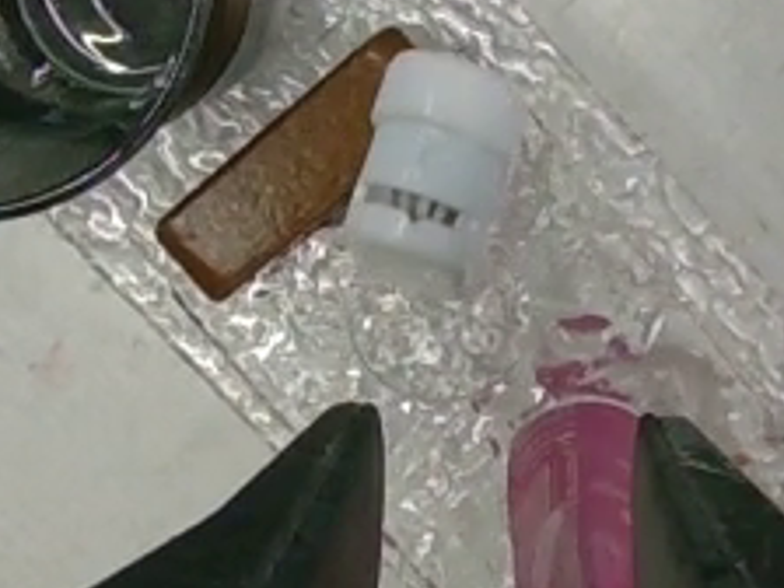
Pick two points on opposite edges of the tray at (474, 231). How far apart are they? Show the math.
True size ≈ 11.7 cm
Opposite edges: (255, 427), (608, 113)
Size in the image = sqrt((608 - 255)^2 + (427 - 113)^2) = 472 px
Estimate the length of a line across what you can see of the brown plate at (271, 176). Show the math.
True size ≈ 2.0 cm
Opposite edges: (268, 123), (341, 208)
Size in the image = sqrt((341 - 268)^2 + (208 - 123)^2) = 112 px
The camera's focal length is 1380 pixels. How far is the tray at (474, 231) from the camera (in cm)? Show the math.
Depth = focal length * true size / size in the image = 1380 * 11.7 / 472 = 34.2 cm
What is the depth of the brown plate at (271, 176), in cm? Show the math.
Depth = focal length * true size / size in the image = 1380 * 2.0 / 112 = 24.6 cm
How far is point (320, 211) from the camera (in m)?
0.252
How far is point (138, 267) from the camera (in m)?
0.334
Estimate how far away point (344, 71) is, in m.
0.246
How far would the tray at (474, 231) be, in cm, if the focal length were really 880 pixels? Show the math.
Depth = focal length * true size / size in the image = 880 * 11.7 / 472 = 21.8 cm
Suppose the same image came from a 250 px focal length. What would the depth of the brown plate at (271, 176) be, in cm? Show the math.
Depth = focal length * true size / size in the image = 250 * 2.0 / 112 = 4.5 cm
